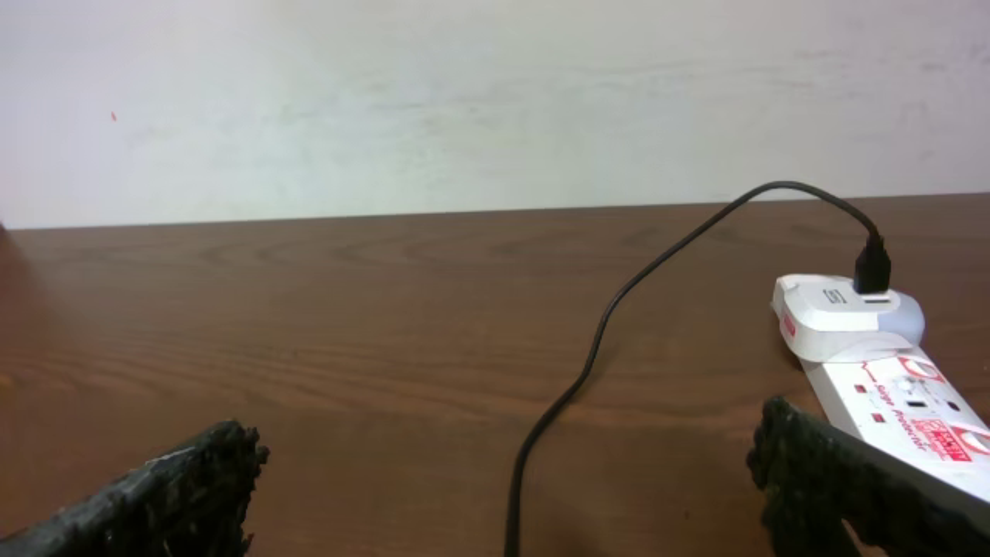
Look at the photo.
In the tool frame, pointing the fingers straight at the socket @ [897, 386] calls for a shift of 23 cm to the right and 10 cm down.
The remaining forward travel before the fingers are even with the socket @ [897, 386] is 16 cm.
